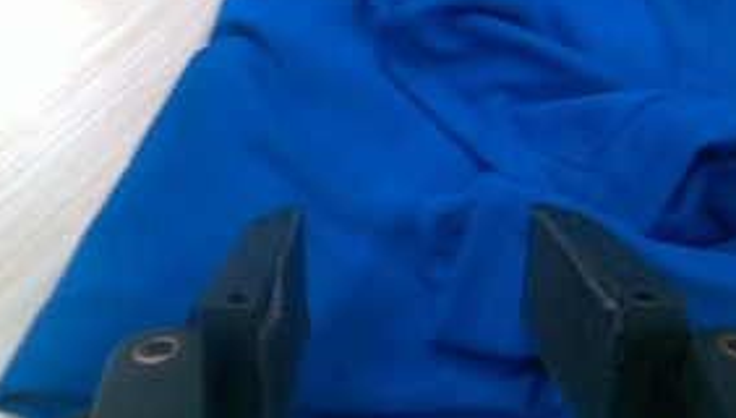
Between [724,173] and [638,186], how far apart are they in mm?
26

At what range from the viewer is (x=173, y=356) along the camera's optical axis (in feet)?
0.215

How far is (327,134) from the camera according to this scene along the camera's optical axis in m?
0.162

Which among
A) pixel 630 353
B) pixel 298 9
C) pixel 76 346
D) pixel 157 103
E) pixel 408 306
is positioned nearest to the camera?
pixel 630 353

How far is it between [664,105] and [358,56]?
0.092 meters

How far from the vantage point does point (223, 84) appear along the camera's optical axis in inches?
6.20

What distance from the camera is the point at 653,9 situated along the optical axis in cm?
20.5

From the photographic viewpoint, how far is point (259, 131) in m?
0.155

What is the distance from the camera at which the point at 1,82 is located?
154 mm

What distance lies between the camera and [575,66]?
179mm

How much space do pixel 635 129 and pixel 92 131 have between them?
0.495 feet

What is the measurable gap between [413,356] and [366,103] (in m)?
0.081

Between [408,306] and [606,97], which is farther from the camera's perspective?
[606,97]

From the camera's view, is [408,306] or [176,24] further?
[176,24]

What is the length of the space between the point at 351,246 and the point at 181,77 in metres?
0.071

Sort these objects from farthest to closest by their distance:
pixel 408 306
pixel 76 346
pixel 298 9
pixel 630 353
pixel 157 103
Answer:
pixel 298 9
pixel 157 103
pixel 408 306
pixel 76 346
pixel 630 353

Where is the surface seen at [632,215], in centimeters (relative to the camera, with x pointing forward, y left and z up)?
(15.3, -7.1, -0.2)

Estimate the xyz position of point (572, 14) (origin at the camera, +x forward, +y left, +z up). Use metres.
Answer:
(0.193, -0.070, 0.066)

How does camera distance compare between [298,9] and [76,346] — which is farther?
[298,9]

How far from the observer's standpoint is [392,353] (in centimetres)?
11.8

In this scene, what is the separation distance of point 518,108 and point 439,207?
0.191ft

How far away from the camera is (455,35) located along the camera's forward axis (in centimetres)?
18.5

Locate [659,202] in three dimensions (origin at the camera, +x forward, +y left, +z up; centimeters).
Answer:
(15.4, -7.9, 0.2)
